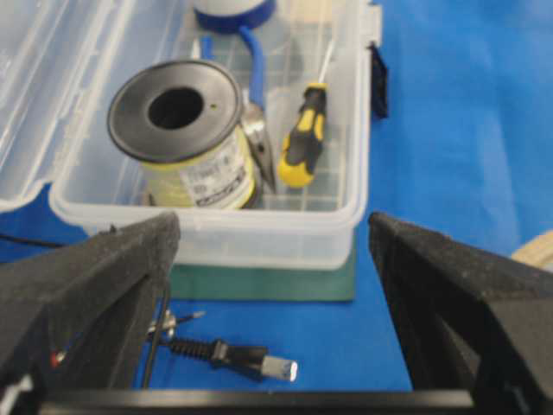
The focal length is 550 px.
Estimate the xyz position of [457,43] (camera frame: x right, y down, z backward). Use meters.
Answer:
(0.165, -0.139, -0.475)

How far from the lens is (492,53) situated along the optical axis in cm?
46.5

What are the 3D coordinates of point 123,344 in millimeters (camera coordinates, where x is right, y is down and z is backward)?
(-34, 33, -130)

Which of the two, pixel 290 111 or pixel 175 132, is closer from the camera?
pixel 175 132

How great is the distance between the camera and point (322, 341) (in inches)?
13.61

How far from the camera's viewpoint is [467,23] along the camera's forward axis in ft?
1.599

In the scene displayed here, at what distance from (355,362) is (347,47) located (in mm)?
223

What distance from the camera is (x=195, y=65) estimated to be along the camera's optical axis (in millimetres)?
355

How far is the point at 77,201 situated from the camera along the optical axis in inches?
13.69

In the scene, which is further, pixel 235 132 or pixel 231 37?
pixel 231 37

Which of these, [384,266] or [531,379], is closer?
[531,379]

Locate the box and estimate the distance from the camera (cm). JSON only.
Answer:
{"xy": [258, 233], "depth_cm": 32.0}

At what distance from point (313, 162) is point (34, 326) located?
12.49 inches

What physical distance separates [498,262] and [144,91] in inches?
10.95

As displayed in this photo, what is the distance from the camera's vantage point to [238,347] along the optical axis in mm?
329

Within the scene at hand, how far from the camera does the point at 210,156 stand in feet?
1.084

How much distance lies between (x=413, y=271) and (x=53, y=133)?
30.7 centimetres

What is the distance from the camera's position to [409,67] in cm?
46.5
